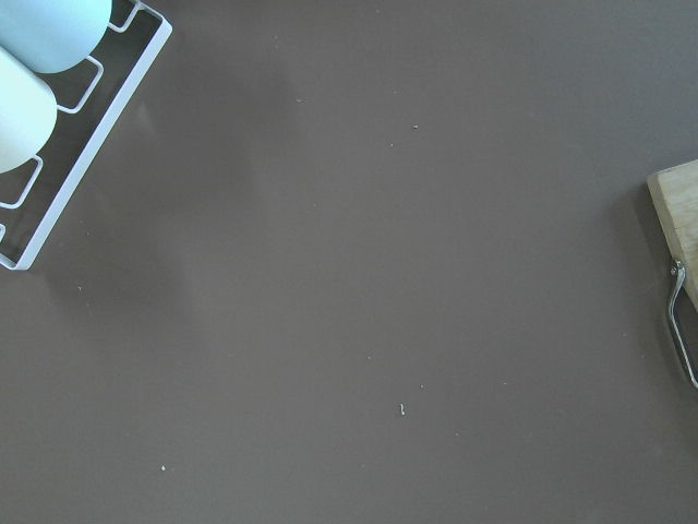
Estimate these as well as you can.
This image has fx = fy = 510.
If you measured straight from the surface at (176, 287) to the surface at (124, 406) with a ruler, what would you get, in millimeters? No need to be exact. around 100 millimeters
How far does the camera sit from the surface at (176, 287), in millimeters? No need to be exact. around 388 millimeters
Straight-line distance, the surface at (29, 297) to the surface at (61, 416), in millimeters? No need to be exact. around 97 millimeters
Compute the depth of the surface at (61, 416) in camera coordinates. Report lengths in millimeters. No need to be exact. around 394 millimeters
